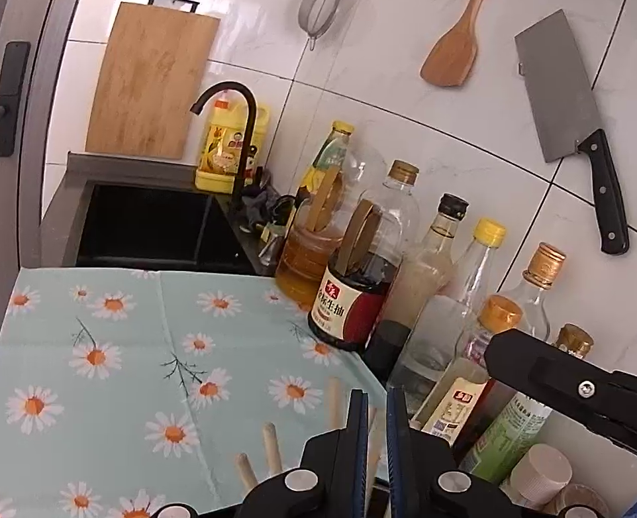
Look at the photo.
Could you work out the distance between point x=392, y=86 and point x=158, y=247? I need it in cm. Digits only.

67.2

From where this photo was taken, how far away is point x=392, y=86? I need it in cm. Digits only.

63.9

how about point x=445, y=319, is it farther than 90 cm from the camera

No

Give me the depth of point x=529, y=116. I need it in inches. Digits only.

16.1

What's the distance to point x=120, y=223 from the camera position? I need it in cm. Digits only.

90.9

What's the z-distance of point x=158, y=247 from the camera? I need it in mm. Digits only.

979

